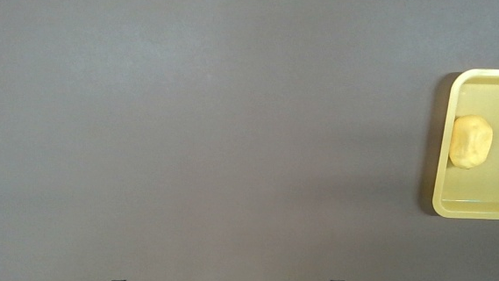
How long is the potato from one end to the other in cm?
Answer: about 9.0cm
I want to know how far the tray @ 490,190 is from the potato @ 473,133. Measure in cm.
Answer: about 13.9cm
